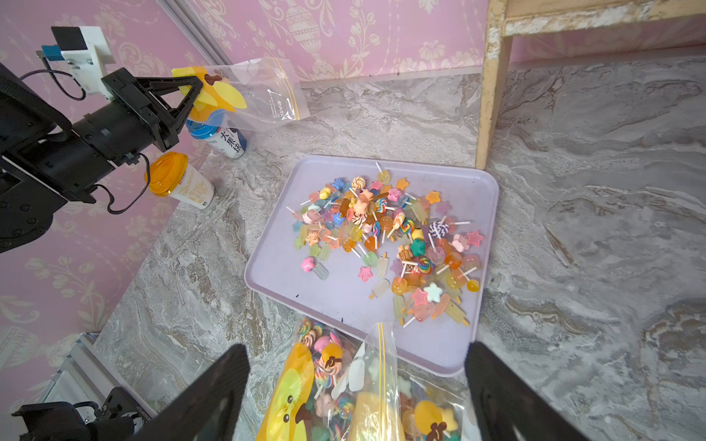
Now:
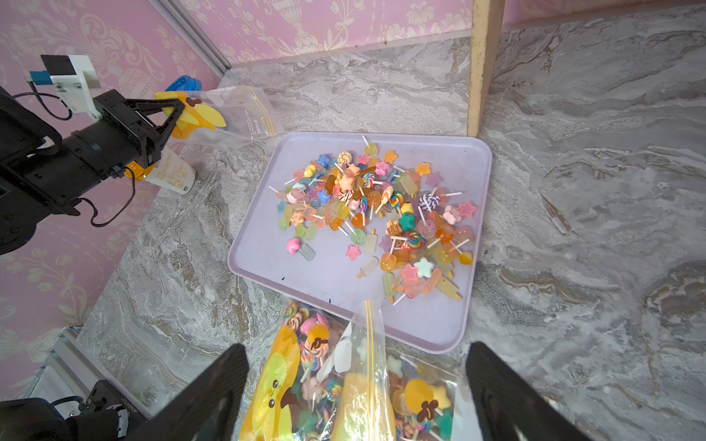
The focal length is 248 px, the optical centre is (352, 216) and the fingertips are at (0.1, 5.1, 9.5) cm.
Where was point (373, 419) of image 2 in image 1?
[385, 438]
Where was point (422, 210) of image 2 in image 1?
[432, 236]
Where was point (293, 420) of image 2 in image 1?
[308, 435]
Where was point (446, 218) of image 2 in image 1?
[455, 246]
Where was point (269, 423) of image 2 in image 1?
[283, 437]
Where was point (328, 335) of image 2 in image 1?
[341, 354]
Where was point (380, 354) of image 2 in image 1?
[392, 375]
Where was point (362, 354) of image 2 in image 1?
[374, 374]
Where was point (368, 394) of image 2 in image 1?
[380, 414]
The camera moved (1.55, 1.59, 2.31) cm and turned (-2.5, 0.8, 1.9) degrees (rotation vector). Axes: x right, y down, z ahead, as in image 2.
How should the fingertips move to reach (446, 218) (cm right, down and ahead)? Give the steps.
Match in image 1: (455, 246)
Lens distortion: small, but non-square pixels can throw off triangulation
Estimated depth ≈ 31.4 cm
Right of the camera = (x - centre x) * depth / focal length = (446 - 352) * 31.4 / 248 = 11.9 cm
Down from the camera = (y - centre y) * depth / focal length = (218 - 216) * 31.4 / 248 = 0.3 cm
From the fingertips = (right, down, depth) - fingertips = (11.9, 0.3, 31.4) - (0.1, 5.1, 9.5) = (11.8, -4.8, 21.9) cm
Between the fingers? no
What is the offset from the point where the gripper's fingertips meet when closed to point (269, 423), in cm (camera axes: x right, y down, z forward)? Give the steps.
Match in image 1: (283, 437)
Lens distortion: small
Corrected for the turn = (283, 437) rotated by (2.5, -0.8, -1.9) degrees = (289, 421)
Shift in x = 289 - 269 = 20 px
Pixels from centre = 289 - 352 = -63 px
Depth = (focal length * move right - pixels from centre * move ahead) / shift = (248 * 1.55 - (-63) * 2.31) / 20 = (384.4 - (-145.53)) / 20 = 529.93 / 20 = 26.5 cm
Right of the camera ≈ -9.0 cm
Down from the camera ≈ 20.7 cm
From the fingertips = (right, down, depth) - fingertips = (-9.0, 20.7, 26.5) - (0.1, 5.1, 9.5) = (-9.1, 15.6, 17.0) cm
Between the fingers? no
